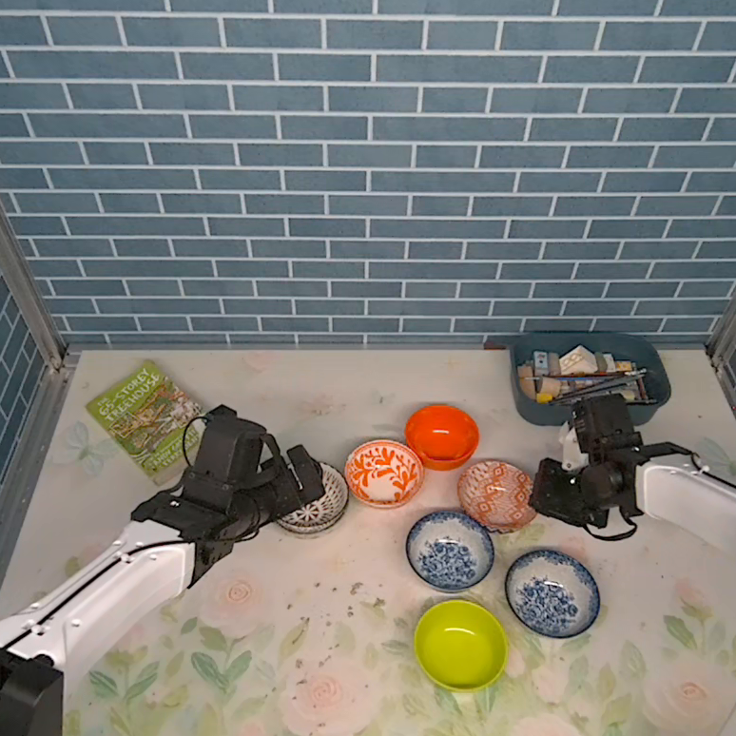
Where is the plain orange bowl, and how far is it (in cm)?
(440, 436), 108.0 cm
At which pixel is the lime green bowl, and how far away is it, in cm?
(463, 646), 89.3 cm
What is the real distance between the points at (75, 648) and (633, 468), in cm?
52.9
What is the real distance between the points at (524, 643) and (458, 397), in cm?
42.1
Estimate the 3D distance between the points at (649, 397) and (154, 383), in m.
0.808
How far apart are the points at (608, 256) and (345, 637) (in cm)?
71.7
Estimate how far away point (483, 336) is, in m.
1.258
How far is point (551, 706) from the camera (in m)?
0.850
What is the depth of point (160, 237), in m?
1.094
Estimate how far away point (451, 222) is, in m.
1.074
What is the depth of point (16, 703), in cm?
42.3
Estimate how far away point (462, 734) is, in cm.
82.8
